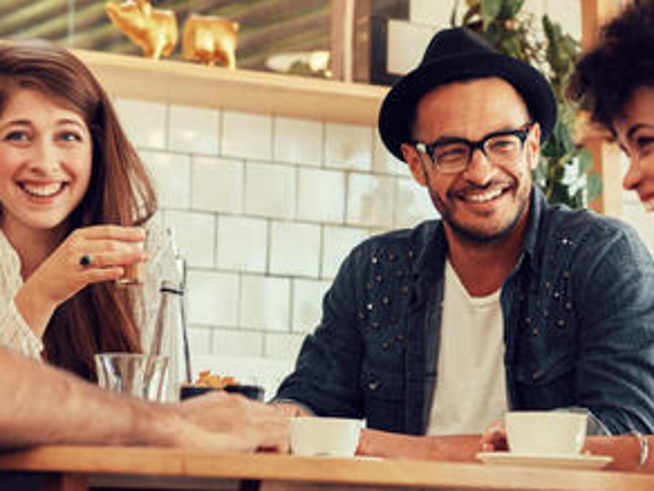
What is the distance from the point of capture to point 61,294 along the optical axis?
2.64 m

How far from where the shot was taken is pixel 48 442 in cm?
165

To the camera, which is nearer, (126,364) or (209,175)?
(126,364)

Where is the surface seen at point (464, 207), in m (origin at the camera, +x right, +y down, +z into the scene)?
(0.22, -0.06, 2.69)

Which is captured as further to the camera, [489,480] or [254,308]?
[254,308]

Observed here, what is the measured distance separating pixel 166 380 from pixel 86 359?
617mm

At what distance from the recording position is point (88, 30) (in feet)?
13.8

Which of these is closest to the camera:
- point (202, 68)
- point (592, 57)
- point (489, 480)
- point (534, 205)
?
point (489, 480)

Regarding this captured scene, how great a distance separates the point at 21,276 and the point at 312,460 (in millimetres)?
1456

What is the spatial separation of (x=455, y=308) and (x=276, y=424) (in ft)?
2.71

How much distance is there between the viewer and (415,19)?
15.0 feet

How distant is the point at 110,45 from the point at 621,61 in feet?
7.94

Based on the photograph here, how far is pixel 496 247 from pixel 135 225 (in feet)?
2.30

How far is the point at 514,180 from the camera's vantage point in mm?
2700

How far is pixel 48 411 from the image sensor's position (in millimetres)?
1641

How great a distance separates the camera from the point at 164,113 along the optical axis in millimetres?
4323

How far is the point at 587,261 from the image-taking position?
2.61 m

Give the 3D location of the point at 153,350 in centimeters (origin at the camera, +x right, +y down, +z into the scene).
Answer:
(-29, 18, 292)

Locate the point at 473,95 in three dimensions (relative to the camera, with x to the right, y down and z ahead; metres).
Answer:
(0.24, -0.24, 2.77)

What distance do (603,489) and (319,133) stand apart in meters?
2.79

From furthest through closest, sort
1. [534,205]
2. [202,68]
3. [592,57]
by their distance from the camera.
[202,68] → [534,205] → [592,57]

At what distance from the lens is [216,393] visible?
2072 mm

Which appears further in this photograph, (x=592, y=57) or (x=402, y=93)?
(x=402, y=93)
